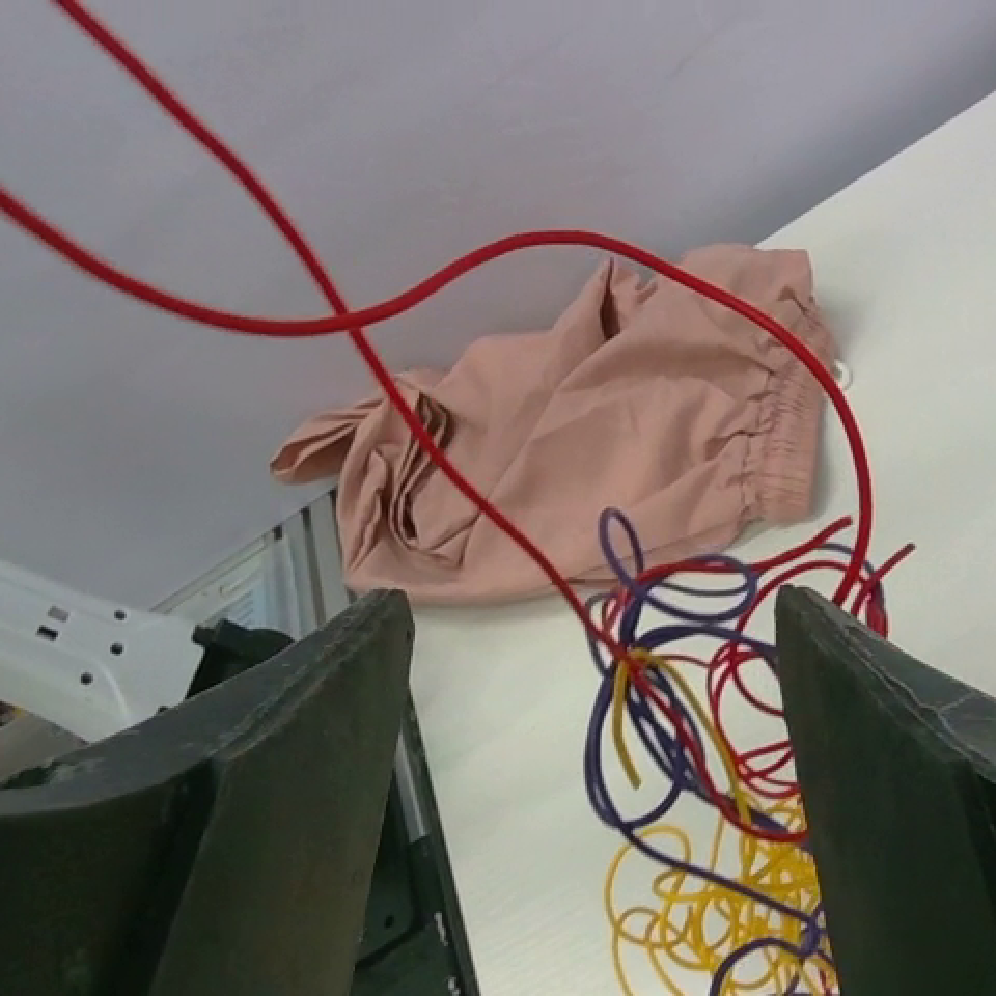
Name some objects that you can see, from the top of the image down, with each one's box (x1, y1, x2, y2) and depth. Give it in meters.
1. pink cloth: [272, 245, 834, 604], 0.562 m
2. yellow string: [606, 649, 832, 996], 0.411 m

